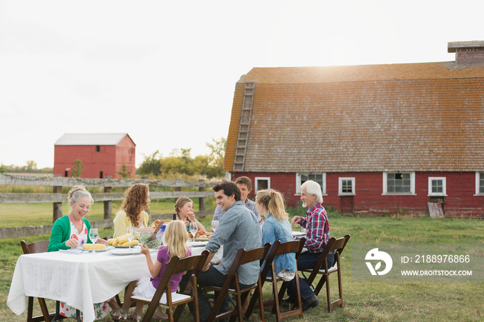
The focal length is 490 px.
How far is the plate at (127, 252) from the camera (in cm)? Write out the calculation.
Endpoints: (109, 251), (140, 251)
Physical size ≈ 31.8 cm
Apparent size = 140 − 109 = 31 px
Distance from the camera = focal length × physical size / apparent size = 490 × 31.8 / 31 = 502.6 cm
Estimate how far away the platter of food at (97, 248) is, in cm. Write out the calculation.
Endpoints: (78, 246), (112, 249)
Physical size ≈ 35.8 cm
Apparent size = √((112 − 78)² + (249 − 246)²) = 34 px
Distance from the camera = focal length × physical size / apparent size = 490 × 35.8 / 34 = 515.9 cm
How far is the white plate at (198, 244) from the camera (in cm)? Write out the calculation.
Endpoints: (188, 242), (207, 242)
Physical size ≈ 23.0 cm
Apparent size = 207 − 188 = 19 px
Distance from the camera = focal length × physical size / apparent size = 490 × 23.0 / 19 = 593.2 cm
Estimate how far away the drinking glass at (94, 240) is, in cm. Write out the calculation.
Endpoints: (94, 228), (94, 253)
Physical size ≈ 25.3 cm
Apparent size = 253 − 228 = 25 px
Distance from the camera = focal length × physical size / apparent size = 490 × 25.3 / 25 = 495.9 cm
